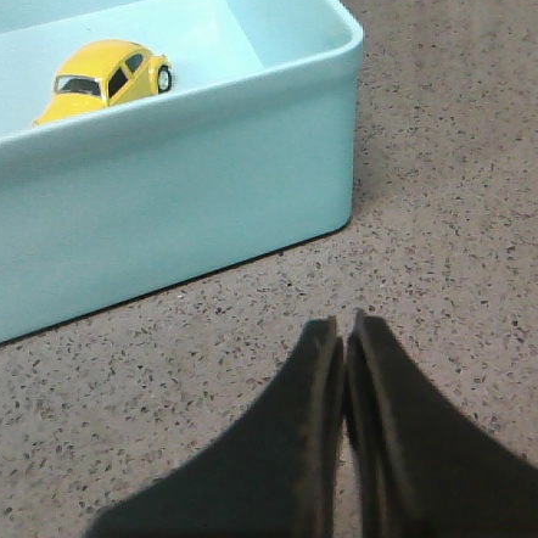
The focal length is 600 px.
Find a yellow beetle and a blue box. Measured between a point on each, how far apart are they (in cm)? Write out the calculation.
Yellow beetle: pixel (101, 77), depth: about 33.6 cm
Blue box: pixel (197, 185), depth: about 23.8 cm
Difference in the image plane: about 10.2 cm
Depth difference = 33.6 - 23.8 = 9.8 cm
Total distance = sqrt(difference in the image plane^2 + depth difference^2) = sqrt(10.2^2 + 9.8^2) = 14.1 cm
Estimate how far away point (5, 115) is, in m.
0.381
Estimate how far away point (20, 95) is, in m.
0.395
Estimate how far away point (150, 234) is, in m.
0.248
